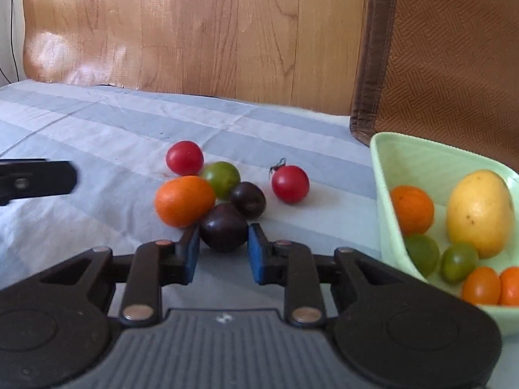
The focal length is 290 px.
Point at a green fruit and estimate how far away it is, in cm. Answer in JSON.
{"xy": [423, 251], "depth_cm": 12.8}
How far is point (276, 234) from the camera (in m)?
0.183
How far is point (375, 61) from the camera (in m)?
0.323
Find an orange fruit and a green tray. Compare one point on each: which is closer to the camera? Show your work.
Orange fruit: at (183, 199), depth ~ 17.1 cm
Green tray: at (432, 166), depth ~ 19.7 cm
Comparison: 17.1 < 19.7
Closer to the camera: orange fruit
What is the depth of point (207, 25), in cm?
40.5
